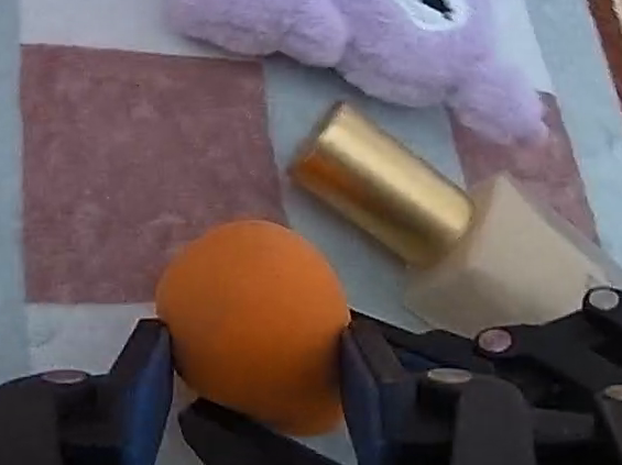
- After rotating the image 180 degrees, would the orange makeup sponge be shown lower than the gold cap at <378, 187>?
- no
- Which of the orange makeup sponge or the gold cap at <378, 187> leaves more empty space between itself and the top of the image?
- the orange makeup sponge
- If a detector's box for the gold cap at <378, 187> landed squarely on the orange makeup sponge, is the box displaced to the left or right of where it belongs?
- left
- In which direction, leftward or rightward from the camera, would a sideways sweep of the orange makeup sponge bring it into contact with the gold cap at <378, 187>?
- rightward
